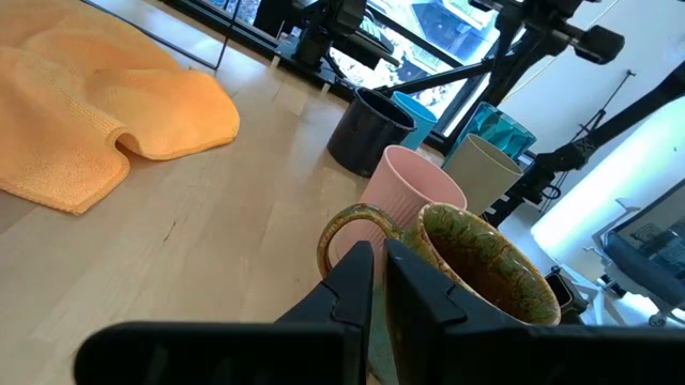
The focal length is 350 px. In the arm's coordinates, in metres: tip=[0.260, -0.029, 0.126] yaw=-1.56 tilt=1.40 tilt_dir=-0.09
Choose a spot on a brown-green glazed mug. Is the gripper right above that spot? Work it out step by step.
Brown-green glazed mug: pixel (451, 236)
Where the gripper would land: below the picture
Gap right in the picture ≈ 0.101 m
Gap up in the picture ≈ 0.120 m
Picture right, in the arm's axes = (cos(yaw), sin(yaw)) = (cos(-1.56), sin(-1.56)) = (0.011, -1.000)
Picture up, in the arm's axes = (-sin(yaw), cos(yaw)) = (1.000, 0.011)
Move = gap right × picture right + gap up × picture up = 0.101 × (0.011, -1.000) + 0.120 × (1.000, 0.011) = (0.121, -0.100) m
Goal = tip + move = (0.260, -0.029) + (0.121, -0.100) = (0.381, -0.129) m
Distance to move = √(0.121² + (-0.100)²) = 0.157 m
Lined up (within 0.02 m)? 0.157 ≥ 0.02, so no
